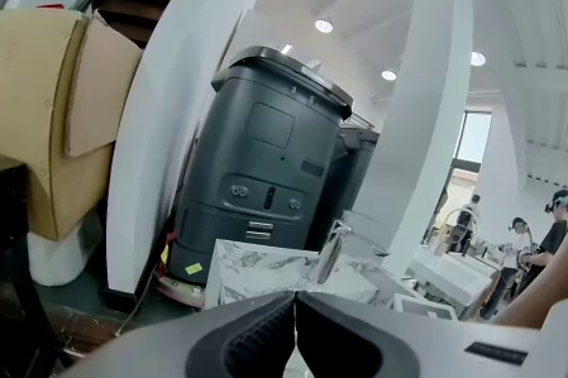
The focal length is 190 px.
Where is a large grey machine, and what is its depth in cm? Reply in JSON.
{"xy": [267, 162], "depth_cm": 66.0}
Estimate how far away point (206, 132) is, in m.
0.61
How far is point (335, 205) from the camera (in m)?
1.12
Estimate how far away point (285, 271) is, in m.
0.40
